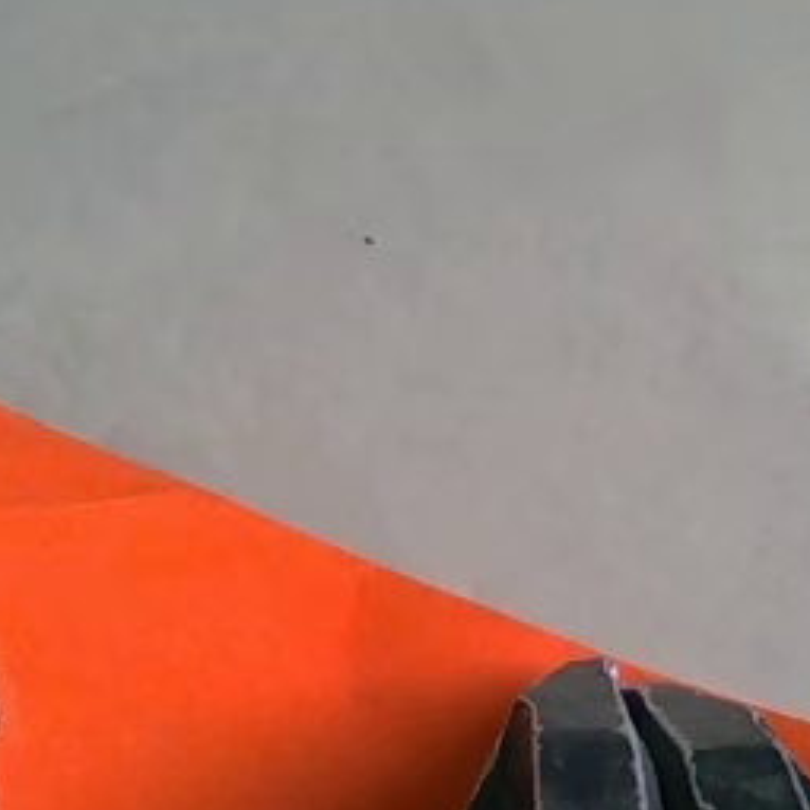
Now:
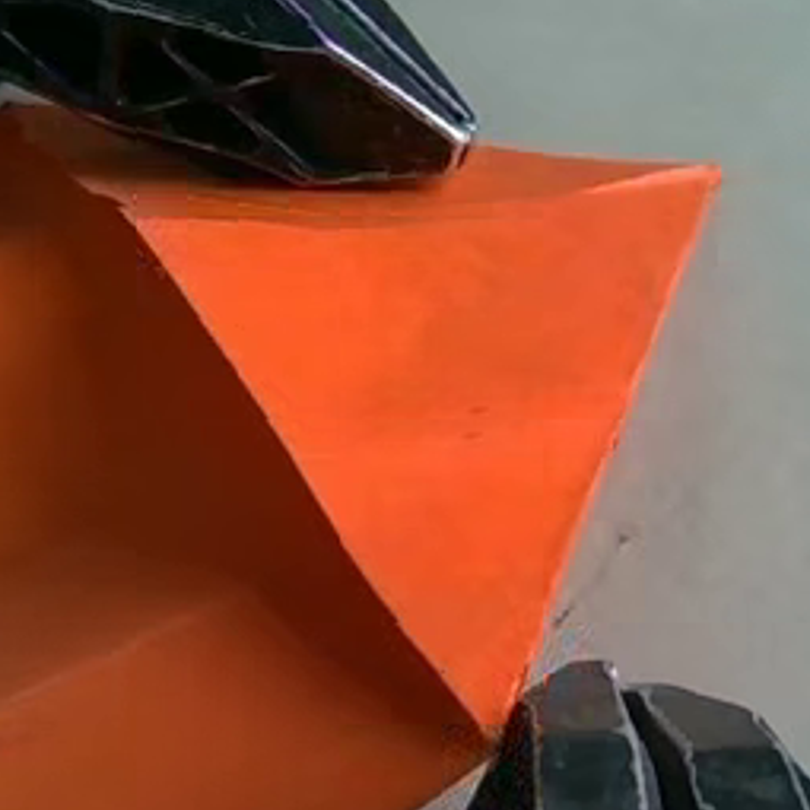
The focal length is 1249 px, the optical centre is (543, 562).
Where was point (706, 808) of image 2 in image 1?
on the gripper
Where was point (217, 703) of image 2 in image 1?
out of view
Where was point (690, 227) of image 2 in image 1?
out of view
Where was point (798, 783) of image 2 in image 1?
on the gripper
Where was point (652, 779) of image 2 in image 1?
on the gripper
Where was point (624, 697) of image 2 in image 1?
on the gripper
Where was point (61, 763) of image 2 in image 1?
out of view
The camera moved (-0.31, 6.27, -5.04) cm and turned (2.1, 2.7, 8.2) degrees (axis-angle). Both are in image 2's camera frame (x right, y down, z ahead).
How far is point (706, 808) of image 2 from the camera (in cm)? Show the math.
Same point in image 1: it moves with the camera, so can't triangulate
Estimated depth: about 7.3 cm
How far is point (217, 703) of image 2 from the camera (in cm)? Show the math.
Same point in image 1: out of view, so can't triangulate
Estimated depth: about 10.4 cm
